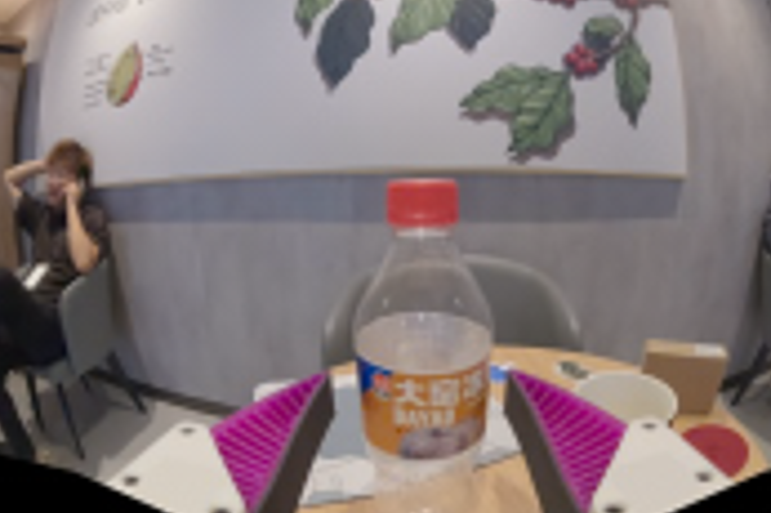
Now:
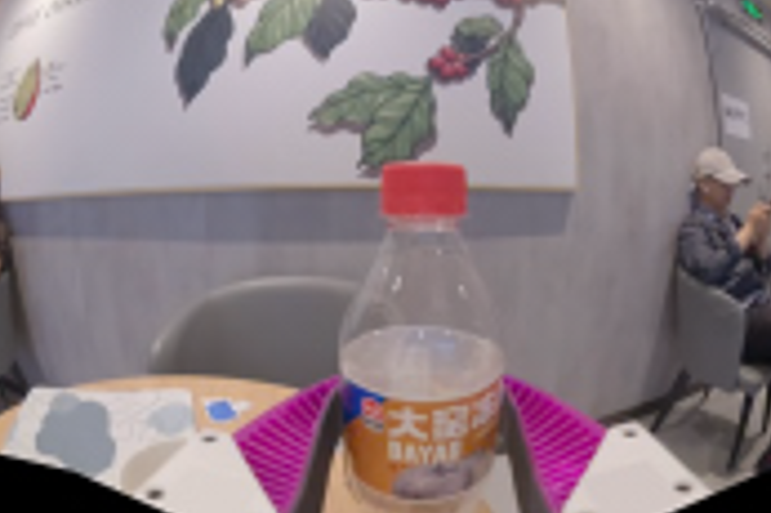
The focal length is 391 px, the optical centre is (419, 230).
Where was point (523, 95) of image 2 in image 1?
[644, 91]
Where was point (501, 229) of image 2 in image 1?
[626, 212]
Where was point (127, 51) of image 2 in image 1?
[253, 34]
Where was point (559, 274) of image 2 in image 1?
[670, 254]
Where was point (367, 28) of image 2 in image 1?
[506, 23]
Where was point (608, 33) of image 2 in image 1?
[704, 33]
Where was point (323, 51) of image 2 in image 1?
[468, 42]
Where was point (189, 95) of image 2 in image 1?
[333, 81]
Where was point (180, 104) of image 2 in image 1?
[324, 89]
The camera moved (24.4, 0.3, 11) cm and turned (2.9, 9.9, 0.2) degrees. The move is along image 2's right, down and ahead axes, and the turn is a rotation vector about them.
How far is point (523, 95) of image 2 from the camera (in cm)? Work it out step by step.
Match in image 1: (644, 91)
Lens distortion: too large to triangulate
Estimated depth ~ 119.1 cm
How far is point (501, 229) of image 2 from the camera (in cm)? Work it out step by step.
Match in image 1: (626, 212)
Lens distortion: too large to triangulate
Estimated depth ~ 125.1 cm
